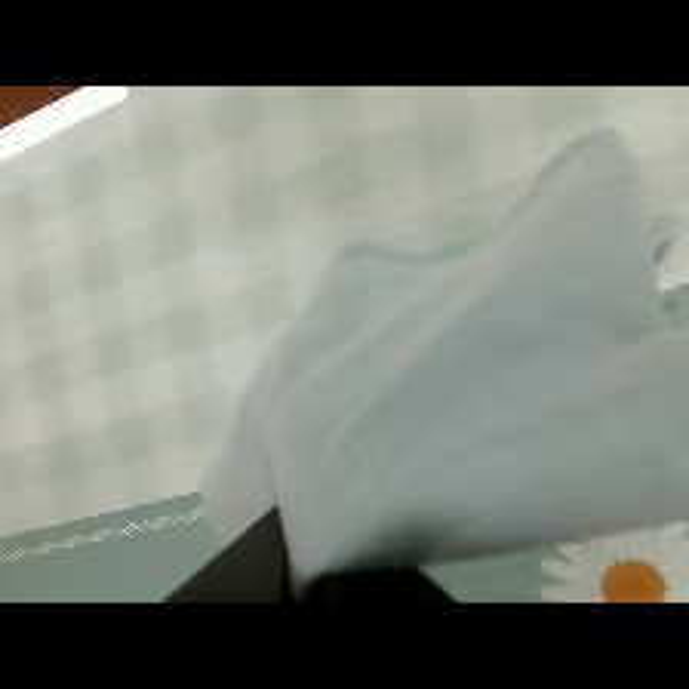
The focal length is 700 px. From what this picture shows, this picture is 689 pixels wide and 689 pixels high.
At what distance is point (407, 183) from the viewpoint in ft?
1.750

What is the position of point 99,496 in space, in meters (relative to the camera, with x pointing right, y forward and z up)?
(-0.185, 0.654, -0.105)

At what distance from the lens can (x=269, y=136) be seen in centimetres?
57.7

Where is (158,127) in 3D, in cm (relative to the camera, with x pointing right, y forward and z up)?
(-12.2, 61.5, 22.3)

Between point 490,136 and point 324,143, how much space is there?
0.128 metres

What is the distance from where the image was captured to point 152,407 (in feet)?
2.065

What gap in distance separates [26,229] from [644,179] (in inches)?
21.02

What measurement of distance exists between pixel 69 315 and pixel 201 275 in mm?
146

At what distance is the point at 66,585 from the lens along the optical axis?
0.675 meters

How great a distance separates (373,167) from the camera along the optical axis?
543mm

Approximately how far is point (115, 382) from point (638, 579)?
0.450 meters

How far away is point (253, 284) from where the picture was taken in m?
0.586

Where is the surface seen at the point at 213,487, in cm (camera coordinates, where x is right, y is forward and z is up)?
(-7.4, 61.0, -9.0)

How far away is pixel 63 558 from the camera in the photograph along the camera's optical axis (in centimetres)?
67.5

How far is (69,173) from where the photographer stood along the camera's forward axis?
65.4 cm

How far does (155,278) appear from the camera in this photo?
2.041 feet

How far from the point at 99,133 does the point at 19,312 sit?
0.186 metres

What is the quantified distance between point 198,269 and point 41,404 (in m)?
0.211
